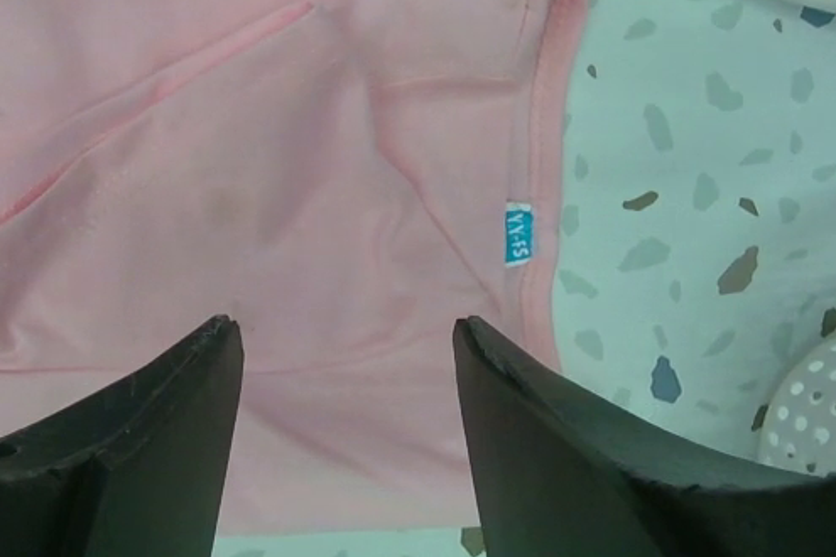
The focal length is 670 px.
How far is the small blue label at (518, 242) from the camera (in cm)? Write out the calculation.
Actual span ≈ 2.4 cm
Endpoints: (518, 203), (518, 264)
Apparent span = 264 - 203 = 61 px
Distance from the camera = focal length * actual span / apparent span = 670 * 2.4 / 61 = 26.4 cm
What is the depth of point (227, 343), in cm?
13.4
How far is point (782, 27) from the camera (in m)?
0.25
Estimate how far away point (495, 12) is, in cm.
23.5
